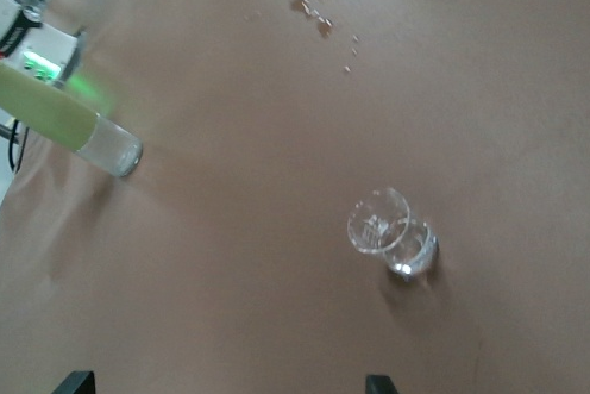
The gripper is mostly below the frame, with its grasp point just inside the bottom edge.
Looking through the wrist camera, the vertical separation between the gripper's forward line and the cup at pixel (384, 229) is 2.3 cm up.
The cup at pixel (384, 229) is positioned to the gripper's right.
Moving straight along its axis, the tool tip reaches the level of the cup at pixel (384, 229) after 22.2 cm.
